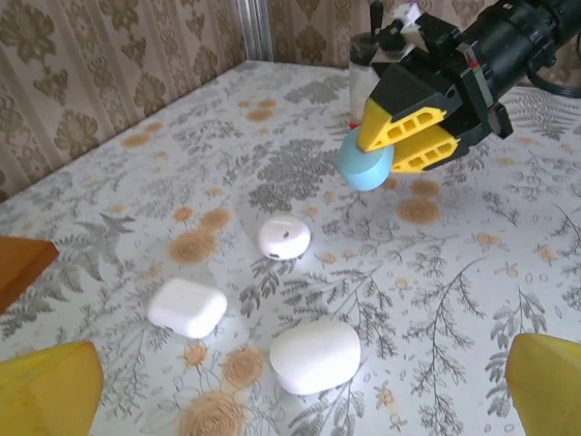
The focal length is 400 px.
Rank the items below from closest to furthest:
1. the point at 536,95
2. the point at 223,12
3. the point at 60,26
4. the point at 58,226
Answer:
the point at 58,226, the point at 60,26, the point at 536,95, the point at 223,12

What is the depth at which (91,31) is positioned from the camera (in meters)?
0.544

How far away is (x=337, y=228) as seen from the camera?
386 mm

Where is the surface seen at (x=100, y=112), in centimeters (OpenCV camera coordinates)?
(-27.6, -15.4, 58.4)

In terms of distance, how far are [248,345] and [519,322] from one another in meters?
0.196

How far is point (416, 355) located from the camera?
0.275 meters

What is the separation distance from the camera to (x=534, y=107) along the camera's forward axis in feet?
1.753

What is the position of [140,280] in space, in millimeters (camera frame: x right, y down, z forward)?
(-133, 55, 359)

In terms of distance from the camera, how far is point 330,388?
26.3cm

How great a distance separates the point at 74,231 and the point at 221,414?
27.1 cm

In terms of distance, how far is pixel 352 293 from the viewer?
12.71 inches

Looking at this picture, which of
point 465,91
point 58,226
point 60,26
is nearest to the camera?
point 465,91

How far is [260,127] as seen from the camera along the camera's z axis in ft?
1.868

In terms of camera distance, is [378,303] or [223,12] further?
[223,12]

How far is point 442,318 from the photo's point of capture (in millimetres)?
296

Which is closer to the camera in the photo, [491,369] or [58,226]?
[491,369]

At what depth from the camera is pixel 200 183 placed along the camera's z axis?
1.549ft

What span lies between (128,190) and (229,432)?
1.054ft

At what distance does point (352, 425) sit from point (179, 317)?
0.140 meters

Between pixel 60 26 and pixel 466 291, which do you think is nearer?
pixel 466 291

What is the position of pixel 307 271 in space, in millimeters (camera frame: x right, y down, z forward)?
(14, 46, 346)

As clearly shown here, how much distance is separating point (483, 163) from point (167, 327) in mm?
367

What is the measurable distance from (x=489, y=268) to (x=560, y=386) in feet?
0.906
